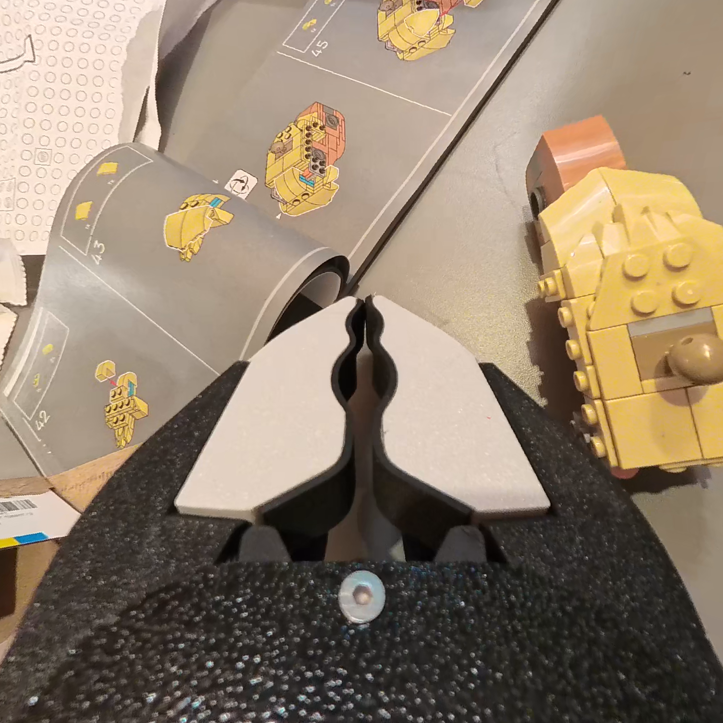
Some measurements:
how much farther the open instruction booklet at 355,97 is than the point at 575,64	1.1 inches
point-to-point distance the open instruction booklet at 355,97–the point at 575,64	3.9 inches
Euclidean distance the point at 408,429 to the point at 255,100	8.2 inches
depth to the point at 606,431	3.5 inches
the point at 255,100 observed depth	7.9 inches
